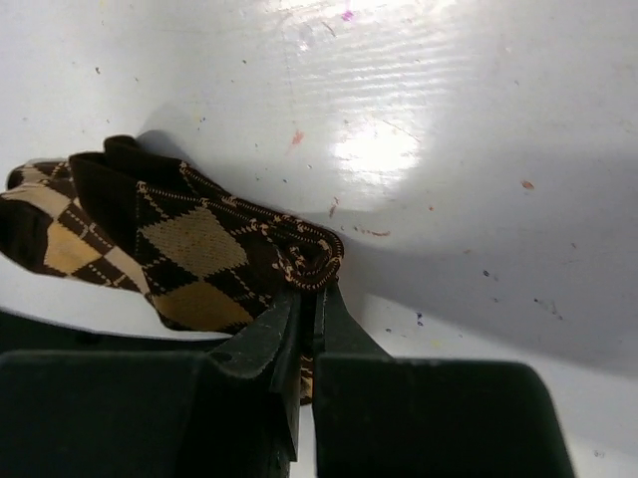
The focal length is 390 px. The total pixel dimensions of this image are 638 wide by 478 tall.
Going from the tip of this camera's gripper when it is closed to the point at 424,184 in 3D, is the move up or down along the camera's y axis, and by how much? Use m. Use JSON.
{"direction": "up", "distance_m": 0.034}

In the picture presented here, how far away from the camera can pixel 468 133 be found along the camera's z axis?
0.347 ft

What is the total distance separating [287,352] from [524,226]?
0.075 m

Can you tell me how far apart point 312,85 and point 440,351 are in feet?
0.345

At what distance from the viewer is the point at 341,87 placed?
0.385 ft

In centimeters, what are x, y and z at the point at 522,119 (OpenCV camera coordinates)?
(4.9, -2.9, 9.7)

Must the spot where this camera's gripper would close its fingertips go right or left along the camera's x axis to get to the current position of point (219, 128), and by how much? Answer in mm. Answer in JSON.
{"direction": "left", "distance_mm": 36}

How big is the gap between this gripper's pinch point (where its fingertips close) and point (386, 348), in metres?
0.042

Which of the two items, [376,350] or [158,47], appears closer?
[376,350]

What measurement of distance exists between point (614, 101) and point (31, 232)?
26.9cm

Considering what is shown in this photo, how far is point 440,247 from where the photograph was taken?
127 mm

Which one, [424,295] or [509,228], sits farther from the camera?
[424,295]

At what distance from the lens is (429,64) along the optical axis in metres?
0.102

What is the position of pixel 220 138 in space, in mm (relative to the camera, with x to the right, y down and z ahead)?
(-41, -38, 152)

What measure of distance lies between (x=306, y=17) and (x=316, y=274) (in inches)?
3.17

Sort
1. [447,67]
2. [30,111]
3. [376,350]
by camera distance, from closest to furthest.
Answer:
[376,350] < [447,67] < [30,111]

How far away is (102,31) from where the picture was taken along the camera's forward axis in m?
0.156

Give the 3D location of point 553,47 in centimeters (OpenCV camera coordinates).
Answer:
(5.1, -4.3, 8.8)

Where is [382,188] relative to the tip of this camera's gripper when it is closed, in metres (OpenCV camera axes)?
(0.023, -0.034, -0.022)

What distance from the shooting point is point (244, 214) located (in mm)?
156

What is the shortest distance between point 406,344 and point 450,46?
107mm

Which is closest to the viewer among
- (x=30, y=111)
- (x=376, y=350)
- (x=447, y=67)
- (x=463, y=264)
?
(x=376, y=350)

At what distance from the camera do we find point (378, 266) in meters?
0.143

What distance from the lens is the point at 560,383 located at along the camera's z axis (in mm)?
128

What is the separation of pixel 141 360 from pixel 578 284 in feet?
0.380

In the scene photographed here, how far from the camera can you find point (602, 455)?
133 millimetres

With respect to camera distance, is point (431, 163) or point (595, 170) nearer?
point (595, 170)
